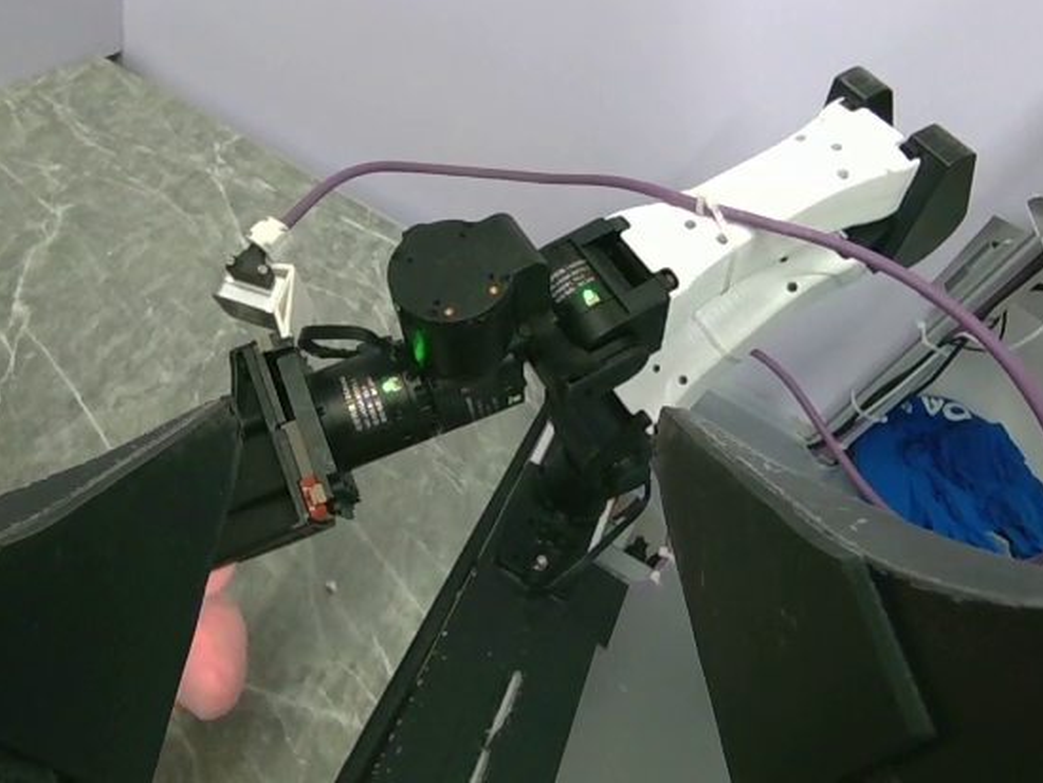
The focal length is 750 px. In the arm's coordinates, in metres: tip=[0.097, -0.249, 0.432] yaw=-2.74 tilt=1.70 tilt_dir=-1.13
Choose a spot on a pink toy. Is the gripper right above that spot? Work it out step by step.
Pink toy: pixel (215, 673)
Where the gripper would land: below the picture
Error right in the picture: about -0.032 m
Error up in the picture: about 0.048 m
Picture right, in the arm's axes = (cos(yaw), sin(yaw)) = (cos(-2.74), sin(-2.74)) = (-0.920, -0.391)
Picture up, in the arm's axes = (-sin(yaw), cos(yaw)) = (0.391, -0.920)
Move = error right * picture right + error up * picture up = -0.032 * (-0.920, -0.391) + 0.048 * (0.391, -0.920) = (0.048, -0.032) m
Goal = tip + move = (0.097, -0.249) + (0.048, -0.032) = (0.145, -0.281) m
Distance to move = sqrt(0.048^2 + (-0.032)^2) = 0.058 m
Lined up (within 0.02 m)? 0.058 >= 0.02, so no
